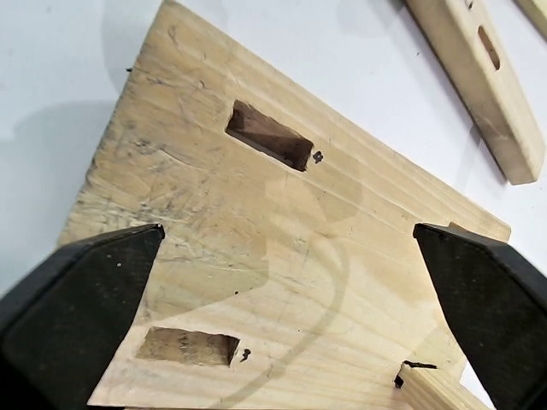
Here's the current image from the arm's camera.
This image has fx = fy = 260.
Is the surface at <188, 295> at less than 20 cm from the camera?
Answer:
Yes.
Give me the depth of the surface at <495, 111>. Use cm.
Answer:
About 18.1 cm.
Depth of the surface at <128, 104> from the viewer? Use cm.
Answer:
About 8.9 cm.
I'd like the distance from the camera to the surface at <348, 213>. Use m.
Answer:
About 0.127 m.
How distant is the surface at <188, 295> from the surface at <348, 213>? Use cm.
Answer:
About 8.1 cm.
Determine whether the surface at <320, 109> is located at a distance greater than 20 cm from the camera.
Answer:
No.
